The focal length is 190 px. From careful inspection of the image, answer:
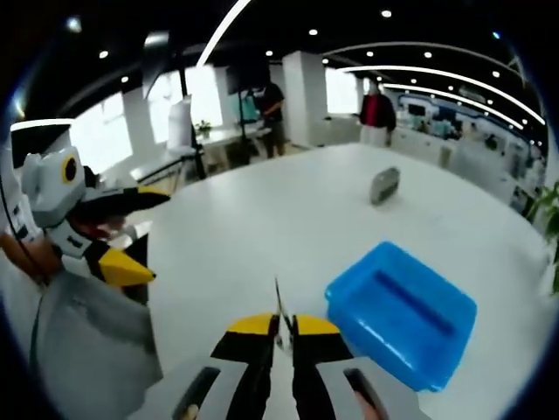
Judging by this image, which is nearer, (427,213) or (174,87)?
(427,213)

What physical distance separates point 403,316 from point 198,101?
14.551 ft

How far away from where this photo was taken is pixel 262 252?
0.31 metres

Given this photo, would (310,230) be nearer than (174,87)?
Yes

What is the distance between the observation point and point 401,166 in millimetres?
635

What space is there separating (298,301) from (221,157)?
2.91m

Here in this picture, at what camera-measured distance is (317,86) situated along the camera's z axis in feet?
10.71

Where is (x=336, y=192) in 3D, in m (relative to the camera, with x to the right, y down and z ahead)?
(0.144, -0.081, 0.467)

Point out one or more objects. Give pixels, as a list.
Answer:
- tweezers (278, 300)

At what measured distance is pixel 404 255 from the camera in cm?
19.8

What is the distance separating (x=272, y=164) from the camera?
72.8 centimetres

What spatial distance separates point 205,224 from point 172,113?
681 millimetres

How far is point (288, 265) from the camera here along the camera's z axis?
0.923 feet

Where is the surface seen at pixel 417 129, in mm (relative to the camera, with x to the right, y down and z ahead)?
(3792, -2639, 3619)

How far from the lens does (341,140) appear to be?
1764 mm

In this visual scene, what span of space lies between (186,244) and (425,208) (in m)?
0.57

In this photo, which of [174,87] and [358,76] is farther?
[358,76]

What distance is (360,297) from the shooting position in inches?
8.50
